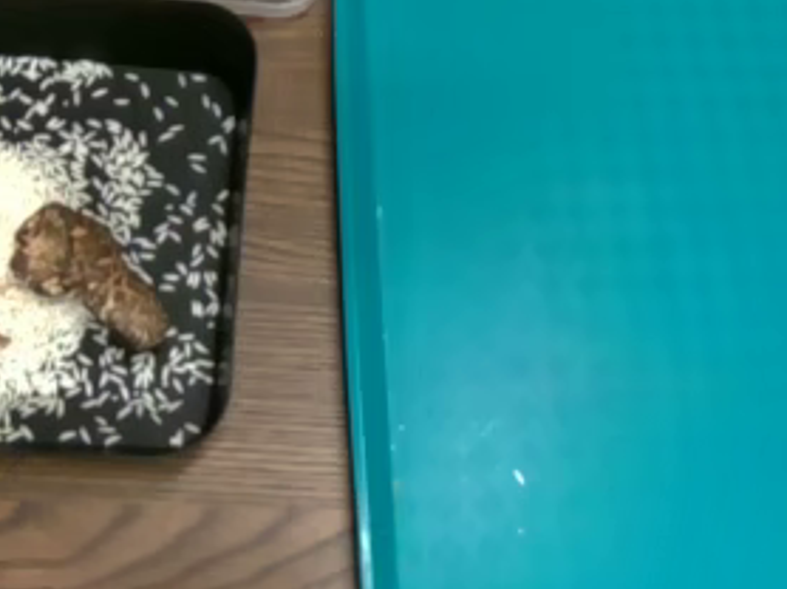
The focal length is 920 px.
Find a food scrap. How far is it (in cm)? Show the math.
Location: (89, 273)
Endpoints: (17, 227), (166, 315)
Span in pixels = sqrt((166 - 17)^2 + (315 - 227)^2) = 173 px
True span: about 6.5 cm
Distance from the camera = focal length * true span / span in pixels = 920 * 6.5 / 173 = 34.6 cm
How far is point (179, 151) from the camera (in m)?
0.393
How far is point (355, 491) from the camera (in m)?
0.362
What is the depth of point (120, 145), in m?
0.390
